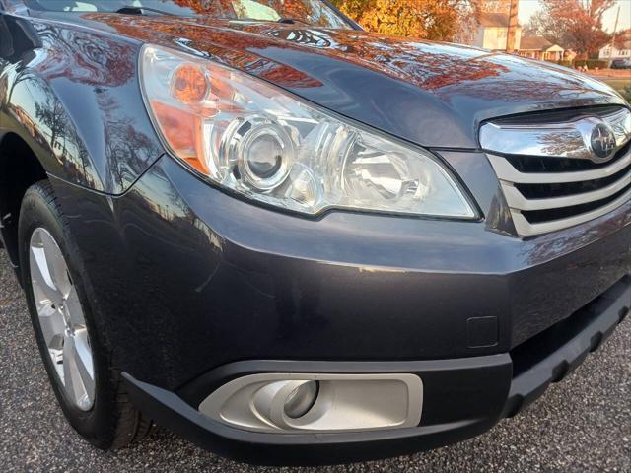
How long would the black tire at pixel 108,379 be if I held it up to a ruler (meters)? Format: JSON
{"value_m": 0.58}

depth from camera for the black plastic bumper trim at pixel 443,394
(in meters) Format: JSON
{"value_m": 1.59}

